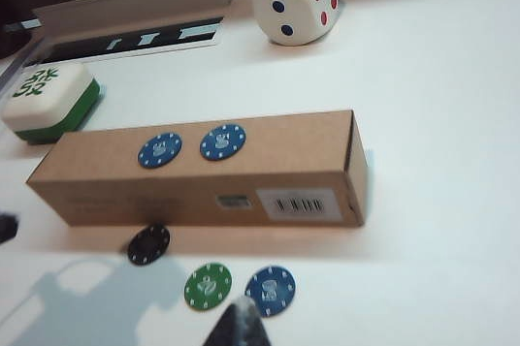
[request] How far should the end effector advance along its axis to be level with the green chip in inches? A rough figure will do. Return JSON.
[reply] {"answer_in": 7}
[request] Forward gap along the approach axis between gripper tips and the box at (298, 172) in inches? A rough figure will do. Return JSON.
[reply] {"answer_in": 7}
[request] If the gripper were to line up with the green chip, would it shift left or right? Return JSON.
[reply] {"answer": "left"}
